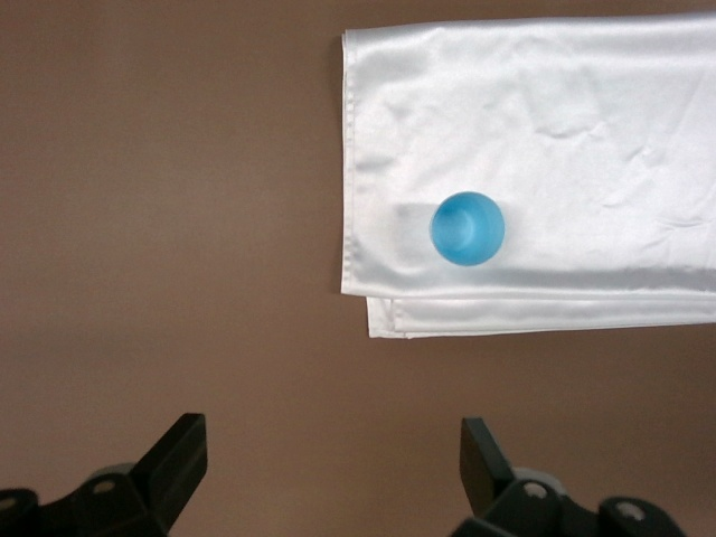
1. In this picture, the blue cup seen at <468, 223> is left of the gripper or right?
right
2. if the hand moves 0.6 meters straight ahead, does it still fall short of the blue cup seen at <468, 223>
no
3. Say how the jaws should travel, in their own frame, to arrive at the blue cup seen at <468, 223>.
right: 0.116 meters, up: 0.088 meters, forward: 0.274 meters
